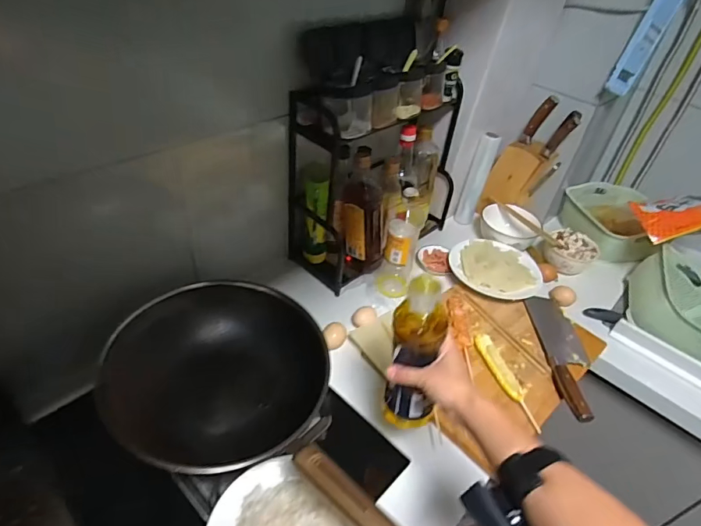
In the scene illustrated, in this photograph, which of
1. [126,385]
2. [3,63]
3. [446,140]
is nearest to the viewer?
[126,385]

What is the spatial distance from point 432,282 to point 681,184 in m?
1.63

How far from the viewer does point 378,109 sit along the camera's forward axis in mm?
777

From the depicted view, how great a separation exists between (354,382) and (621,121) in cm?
99.6

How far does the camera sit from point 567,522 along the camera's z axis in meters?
0.36

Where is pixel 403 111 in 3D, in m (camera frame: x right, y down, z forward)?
(0.103, -0.292, 0.852)

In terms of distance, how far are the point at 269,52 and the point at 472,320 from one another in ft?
2.27

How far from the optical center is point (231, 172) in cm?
97.8

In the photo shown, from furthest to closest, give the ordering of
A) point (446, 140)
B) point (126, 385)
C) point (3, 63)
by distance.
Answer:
point (446, 140) → point (3, 63) → point (126, 385)

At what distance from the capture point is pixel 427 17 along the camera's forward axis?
0.88 meters

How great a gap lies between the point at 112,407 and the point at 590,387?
88.9 centimetres

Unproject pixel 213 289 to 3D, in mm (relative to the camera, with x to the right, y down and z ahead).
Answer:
(-219, 43, 707)

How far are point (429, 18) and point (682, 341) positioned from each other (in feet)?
2.72

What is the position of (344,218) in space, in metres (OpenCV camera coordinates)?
(-0.012, -0.094, 0.927)

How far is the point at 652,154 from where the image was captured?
1164 mm

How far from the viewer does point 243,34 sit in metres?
0.90

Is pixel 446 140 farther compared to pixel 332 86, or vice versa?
pixel 446 140

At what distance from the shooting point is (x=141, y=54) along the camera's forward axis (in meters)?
0.86

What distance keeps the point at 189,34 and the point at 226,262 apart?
0.47m

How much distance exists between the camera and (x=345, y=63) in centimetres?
78.4

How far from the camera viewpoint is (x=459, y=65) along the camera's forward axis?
3.000 feet

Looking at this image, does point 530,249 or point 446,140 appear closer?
point 446,140

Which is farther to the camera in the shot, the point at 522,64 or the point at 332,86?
the point at 522,64
